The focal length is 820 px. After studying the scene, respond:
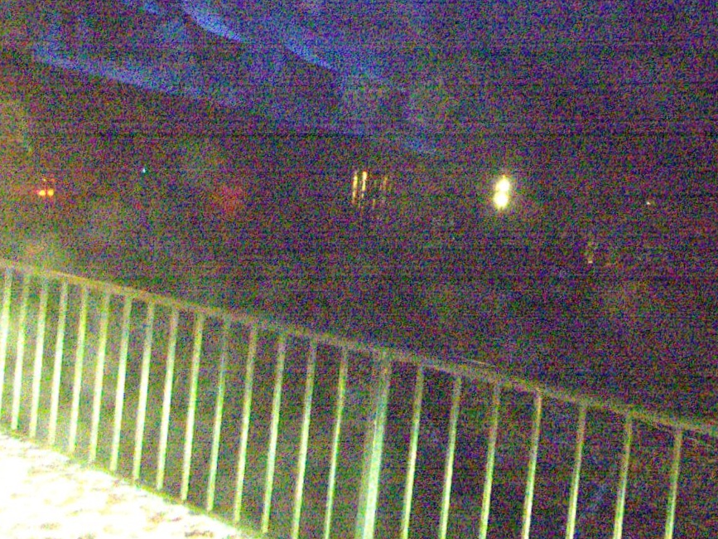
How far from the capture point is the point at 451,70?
22.7 meters

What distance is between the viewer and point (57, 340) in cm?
1243

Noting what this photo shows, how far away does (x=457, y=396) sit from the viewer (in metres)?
23.4

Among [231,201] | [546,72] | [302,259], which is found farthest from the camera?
[546,72]

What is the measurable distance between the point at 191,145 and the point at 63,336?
141 inches

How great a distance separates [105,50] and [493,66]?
12036 millimetres

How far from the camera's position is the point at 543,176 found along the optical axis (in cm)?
2239

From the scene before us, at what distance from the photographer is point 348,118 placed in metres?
16.1

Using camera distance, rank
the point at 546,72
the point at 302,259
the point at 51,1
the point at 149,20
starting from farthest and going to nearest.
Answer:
1. the point at 546,72
2. the point at 149,20
3. the point at 302,259
4. the point at 51,1

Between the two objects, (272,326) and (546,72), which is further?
(546,72)

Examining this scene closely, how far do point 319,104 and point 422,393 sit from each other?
10.4 m

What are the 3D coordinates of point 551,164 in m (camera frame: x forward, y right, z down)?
(25.37, 5.94, -3.15)

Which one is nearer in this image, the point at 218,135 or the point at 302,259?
the point at 218,135

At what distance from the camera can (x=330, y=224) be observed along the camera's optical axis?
16.4 meters

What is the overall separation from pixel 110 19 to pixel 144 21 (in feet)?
27.6

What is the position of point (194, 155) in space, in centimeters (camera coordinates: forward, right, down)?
(1163, -238, -159)

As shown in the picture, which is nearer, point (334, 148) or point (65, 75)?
point (334, 148)

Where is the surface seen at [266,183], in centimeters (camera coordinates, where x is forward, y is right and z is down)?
(1331, -154, -137)

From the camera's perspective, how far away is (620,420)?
10455 millimetres

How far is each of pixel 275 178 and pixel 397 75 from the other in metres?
9.31

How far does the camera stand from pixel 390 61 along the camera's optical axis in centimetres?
2034

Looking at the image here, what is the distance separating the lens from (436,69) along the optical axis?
23451 mm

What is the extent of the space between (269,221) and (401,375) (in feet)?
26.2
